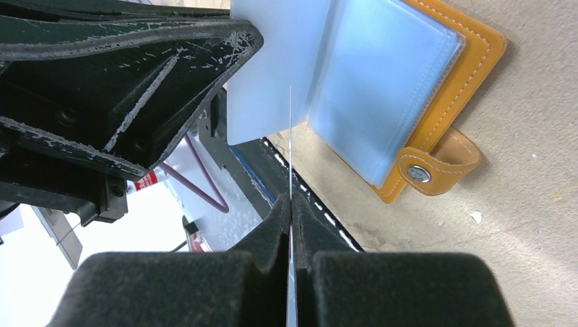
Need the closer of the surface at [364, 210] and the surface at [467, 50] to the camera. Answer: surface at [467, 50]
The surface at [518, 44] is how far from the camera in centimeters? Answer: 10.2
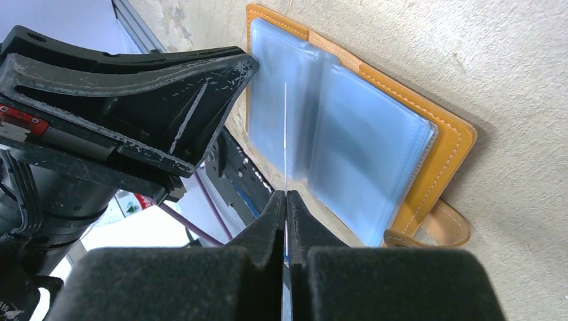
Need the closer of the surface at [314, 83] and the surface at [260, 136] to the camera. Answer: surface at [314, 83]
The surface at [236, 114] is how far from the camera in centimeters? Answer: 28.0
